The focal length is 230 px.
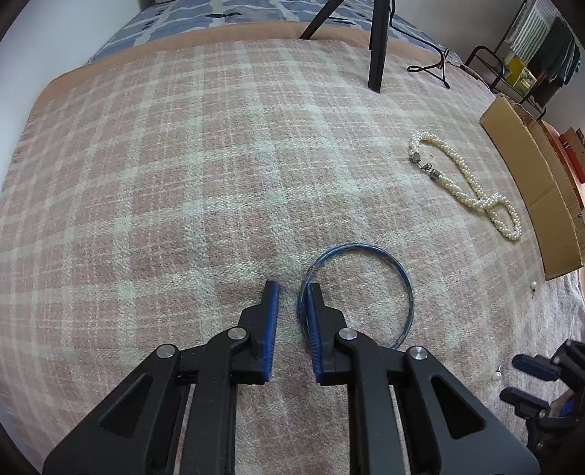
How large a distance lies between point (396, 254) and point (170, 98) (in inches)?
8.57

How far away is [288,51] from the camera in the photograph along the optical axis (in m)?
0.206

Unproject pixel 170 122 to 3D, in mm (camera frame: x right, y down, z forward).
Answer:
(-95, -89, 147)

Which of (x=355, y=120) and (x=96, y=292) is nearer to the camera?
(x=96, y=292)

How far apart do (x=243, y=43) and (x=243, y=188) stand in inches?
8.67

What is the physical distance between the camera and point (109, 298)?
0.324 feet

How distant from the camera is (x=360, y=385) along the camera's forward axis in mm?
57

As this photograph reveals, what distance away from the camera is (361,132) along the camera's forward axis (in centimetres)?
16.7

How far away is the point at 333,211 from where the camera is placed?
137 millimetres

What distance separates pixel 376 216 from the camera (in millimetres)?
140

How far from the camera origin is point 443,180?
0.520 ft

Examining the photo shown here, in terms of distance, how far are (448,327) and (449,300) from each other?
1.9cm

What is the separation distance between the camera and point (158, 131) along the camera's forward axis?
14.2cm

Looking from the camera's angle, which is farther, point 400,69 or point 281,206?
point 400,69

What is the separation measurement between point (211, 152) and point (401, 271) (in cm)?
14.3

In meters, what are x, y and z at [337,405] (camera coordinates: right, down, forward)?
(0.024, 0.090, 0.099)

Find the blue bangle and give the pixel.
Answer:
(359, 290)

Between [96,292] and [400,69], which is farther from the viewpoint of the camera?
[400,69]
